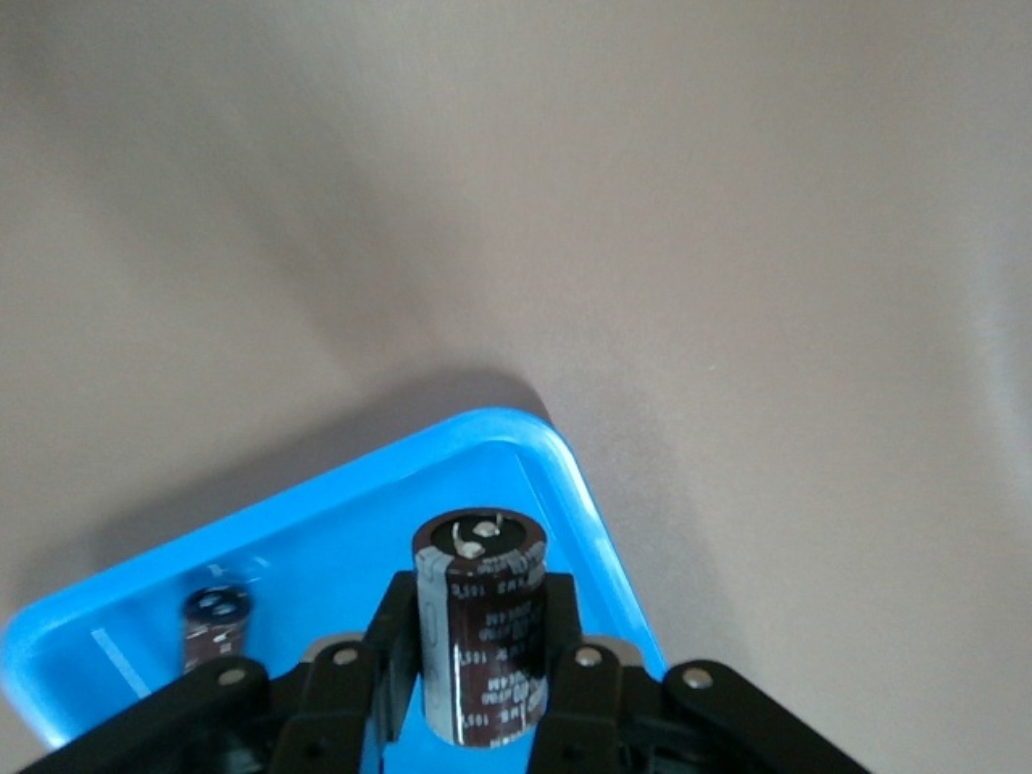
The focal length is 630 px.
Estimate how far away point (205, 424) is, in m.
0.272
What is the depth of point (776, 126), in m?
0.259
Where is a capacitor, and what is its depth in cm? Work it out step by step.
Location: (478, 555)
Edges: (421, 627), (542, 627)
Apparent size = 542 - 421 = 121 px
Actual size ≈ 2.6 cm
Distance = focal length × actual size / apparent size = 630 × 2.6 / 121 = 13.5 cm
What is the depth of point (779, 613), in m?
0.324
